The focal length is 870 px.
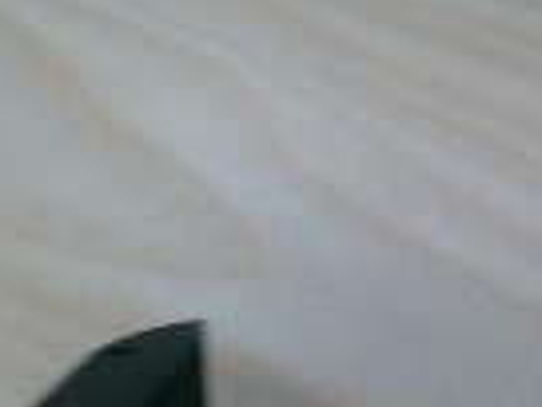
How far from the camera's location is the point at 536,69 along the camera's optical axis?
13.4 centimetres

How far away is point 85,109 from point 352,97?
4.1 cm

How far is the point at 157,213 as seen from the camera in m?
0.130

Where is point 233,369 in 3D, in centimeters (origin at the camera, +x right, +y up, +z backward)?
(-0.5, -2.1, -11.3)

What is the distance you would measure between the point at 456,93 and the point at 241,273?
44 millimetres

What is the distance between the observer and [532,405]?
10.3cm

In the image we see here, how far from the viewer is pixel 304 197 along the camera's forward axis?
12.7 centimetres

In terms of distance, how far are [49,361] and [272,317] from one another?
29 mm

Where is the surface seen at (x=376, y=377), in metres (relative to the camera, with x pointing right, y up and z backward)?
(0.013, -0.022, -0.109)

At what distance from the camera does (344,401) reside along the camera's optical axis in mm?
108

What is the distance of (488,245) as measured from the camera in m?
0.117

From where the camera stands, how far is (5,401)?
0.116 metres

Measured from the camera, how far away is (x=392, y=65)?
139 mm

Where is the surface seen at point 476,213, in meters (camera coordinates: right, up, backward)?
(0.029, -0.001, -0.121)

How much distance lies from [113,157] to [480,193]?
55 mm

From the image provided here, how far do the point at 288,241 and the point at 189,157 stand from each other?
2.2 cm

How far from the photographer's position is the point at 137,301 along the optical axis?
0.122 m
